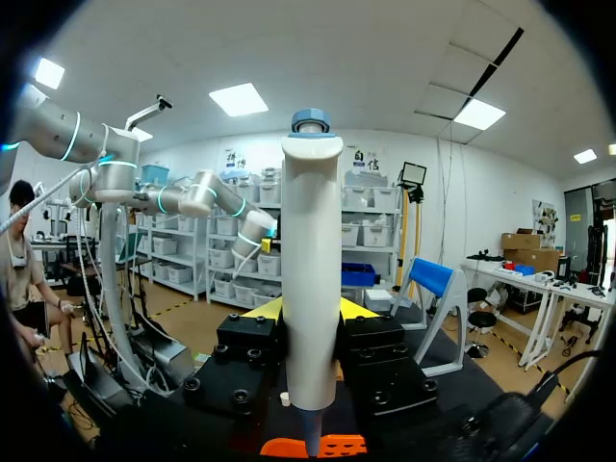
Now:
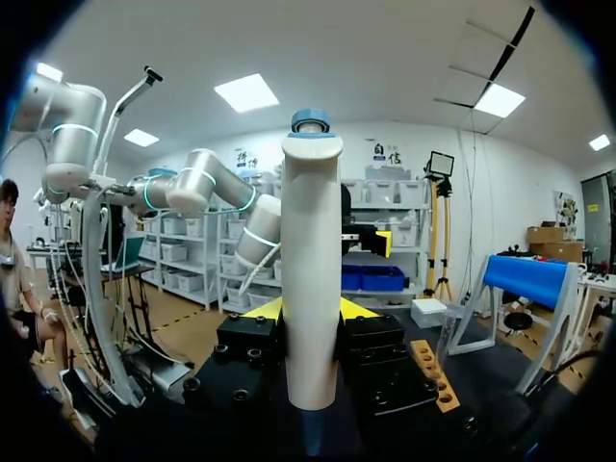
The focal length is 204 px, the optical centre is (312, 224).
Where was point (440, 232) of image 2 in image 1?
[410, 235]
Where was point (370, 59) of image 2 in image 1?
[354, 74]
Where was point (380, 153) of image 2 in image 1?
[360, 159]
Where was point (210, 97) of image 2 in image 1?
[204, 102]
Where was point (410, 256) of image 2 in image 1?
[382, 255]
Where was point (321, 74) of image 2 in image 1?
[308, 86]
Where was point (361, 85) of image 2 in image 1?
[345, 97]
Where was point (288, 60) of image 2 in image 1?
[278, 72]
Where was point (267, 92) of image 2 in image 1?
[258, 100]
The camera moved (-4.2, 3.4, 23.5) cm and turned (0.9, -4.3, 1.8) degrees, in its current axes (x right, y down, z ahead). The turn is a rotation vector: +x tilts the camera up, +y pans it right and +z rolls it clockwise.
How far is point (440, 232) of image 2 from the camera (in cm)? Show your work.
Same point in image 1: (410, 235)
Lens distortion: too large to triangulate
Estimated depth ~ 214.6 cm
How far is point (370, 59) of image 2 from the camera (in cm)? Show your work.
Same point in image 1: (354, 74)
Lens distortion: too large to triangulate
Estimated depth ~ 134.0 cm
